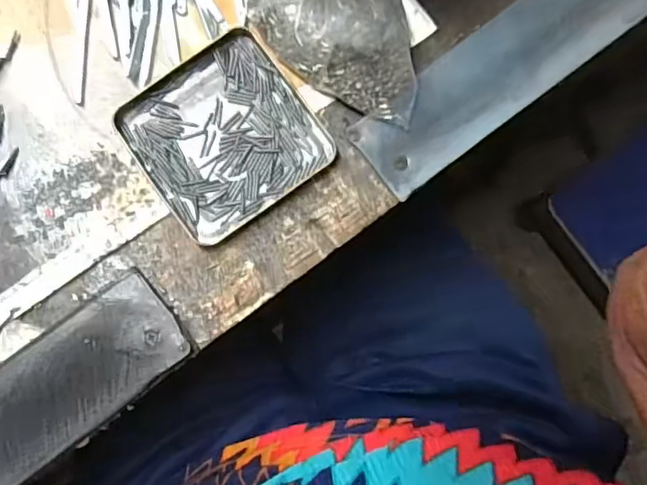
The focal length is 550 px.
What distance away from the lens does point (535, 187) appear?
1060 millimetres

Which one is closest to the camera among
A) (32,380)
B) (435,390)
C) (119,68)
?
(32,380)

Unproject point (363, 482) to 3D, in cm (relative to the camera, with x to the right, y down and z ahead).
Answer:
(1.8, 12.0, 27.8)

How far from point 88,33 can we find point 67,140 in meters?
0.07

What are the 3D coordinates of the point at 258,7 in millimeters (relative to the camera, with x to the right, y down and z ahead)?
(-40, -135, 318)

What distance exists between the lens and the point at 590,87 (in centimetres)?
100.1

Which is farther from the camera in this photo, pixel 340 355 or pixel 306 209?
pixel 340 355

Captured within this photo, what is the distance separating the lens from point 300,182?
0.32 m

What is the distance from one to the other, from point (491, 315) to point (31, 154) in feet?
1.08

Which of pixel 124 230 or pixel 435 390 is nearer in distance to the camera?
pixel 124 230

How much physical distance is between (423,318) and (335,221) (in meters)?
0.14

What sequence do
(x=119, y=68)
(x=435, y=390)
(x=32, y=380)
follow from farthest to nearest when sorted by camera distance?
1. (x=435, y=390)
2. (x=119, y=68)
3. (x=32, y=380)

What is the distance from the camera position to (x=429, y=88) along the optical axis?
33.4 centimetres

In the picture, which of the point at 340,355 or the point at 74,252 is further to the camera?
the point at 340,355

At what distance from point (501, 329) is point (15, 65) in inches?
14.41

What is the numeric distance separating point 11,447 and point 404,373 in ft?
0.84

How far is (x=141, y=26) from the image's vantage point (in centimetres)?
31.6

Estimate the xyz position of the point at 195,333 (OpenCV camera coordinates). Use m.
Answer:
(-0.073, 0.051, 0.299)

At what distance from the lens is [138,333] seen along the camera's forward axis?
0.29 m

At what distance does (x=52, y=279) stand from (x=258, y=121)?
0.490 ft

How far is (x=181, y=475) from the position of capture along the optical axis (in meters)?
0.35

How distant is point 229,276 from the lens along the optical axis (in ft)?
1.01

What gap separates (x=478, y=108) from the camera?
1.094 ft
